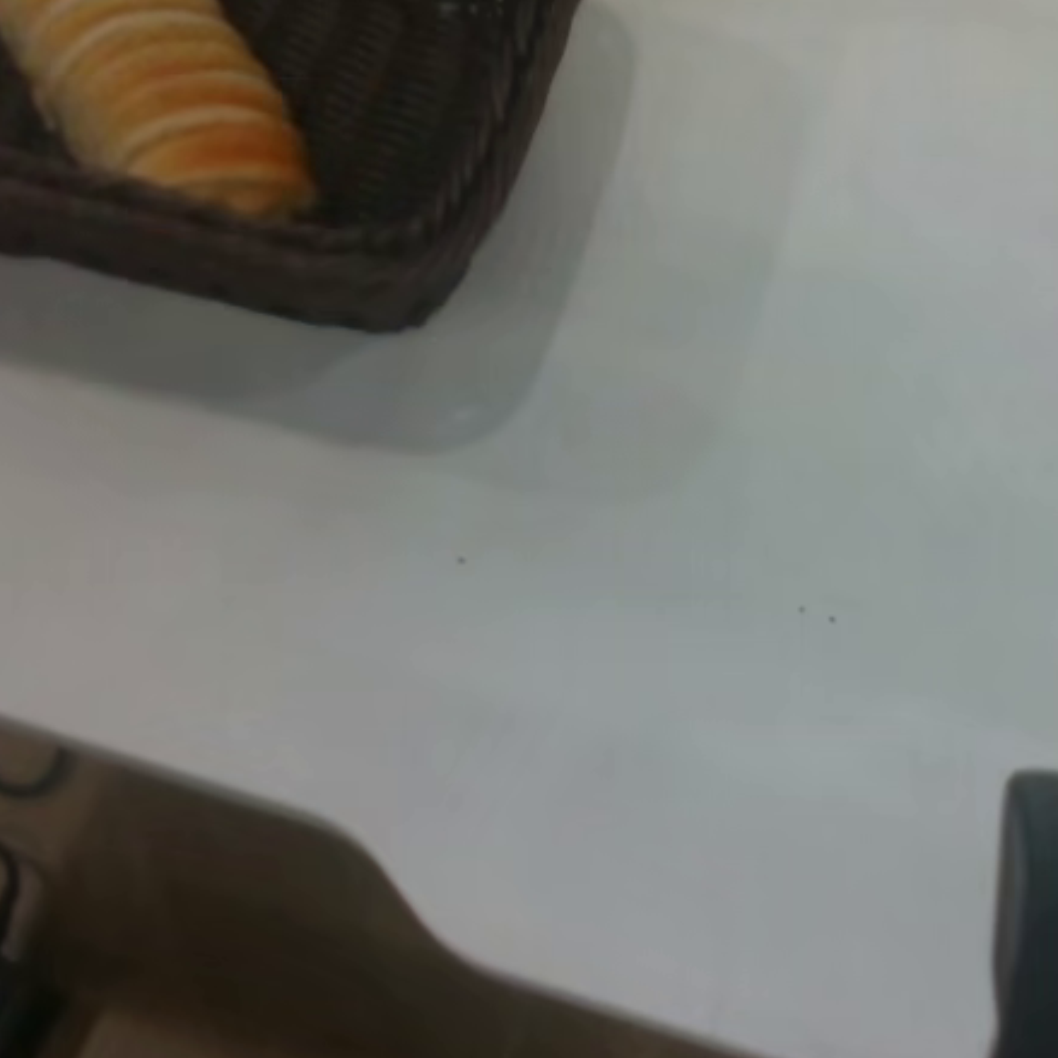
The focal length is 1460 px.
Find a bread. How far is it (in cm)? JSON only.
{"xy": [136, 66], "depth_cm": 43.4}
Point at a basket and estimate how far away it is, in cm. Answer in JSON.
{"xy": [410, 39], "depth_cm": 51.5}
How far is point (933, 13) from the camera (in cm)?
55.6
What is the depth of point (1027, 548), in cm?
46.0
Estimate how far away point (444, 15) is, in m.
0.52
